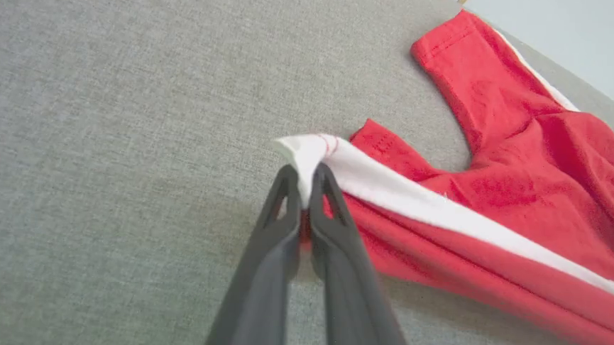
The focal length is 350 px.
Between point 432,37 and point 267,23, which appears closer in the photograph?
point 267,23

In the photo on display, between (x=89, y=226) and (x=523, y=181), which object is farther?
(x=523, y=181)

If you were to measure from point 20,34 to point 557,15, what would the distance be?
4.115ft

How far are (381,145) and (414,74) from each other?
100 mm

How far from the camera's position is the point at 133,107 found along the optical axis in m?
0.15

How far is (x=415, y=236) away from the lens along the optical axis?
6.42 inches

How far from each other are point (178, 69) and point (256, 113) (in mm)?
44

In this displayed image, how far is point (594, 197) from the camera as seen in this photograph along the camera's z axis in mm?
260

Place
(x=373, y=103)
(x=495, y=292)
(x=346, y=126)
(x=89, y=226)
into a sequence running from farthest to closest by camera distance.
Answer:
(x=373, y=103) > (x=346, y=126) > (x=495, y=292) > (x=89, y=226)

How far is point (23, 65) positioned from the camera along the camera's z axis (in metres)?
0.14

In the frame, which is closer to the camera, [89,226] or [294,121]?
[89,226]

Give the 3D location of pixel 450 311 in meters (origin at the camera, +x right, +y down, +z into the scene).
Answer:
(0.071, 0.069, 0.179)

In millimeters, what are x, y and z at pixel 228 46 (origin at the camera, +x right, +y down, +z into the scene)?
(-44, -71, 192)

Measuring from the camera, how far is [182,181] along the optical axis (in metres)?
0.15

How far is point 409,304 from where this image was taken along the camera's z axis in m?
0.17

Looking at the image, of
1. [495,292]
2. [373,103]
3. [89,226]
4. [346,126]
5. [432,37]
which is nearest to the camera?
[89,226]

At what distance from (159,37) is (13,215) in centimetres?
10.7

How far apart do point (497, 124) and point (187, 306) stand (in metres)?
0.25

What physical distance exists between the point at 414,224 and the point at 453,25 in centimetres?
21.6

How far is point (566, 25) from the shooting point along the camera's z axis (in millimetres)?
1009

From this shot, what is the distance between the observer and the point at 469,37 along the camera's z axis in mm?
302

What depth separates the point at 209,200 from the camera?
149 millimetres

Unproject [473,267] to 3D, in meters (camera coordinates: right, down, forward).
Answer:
(0.078, 0.045, 0.170)
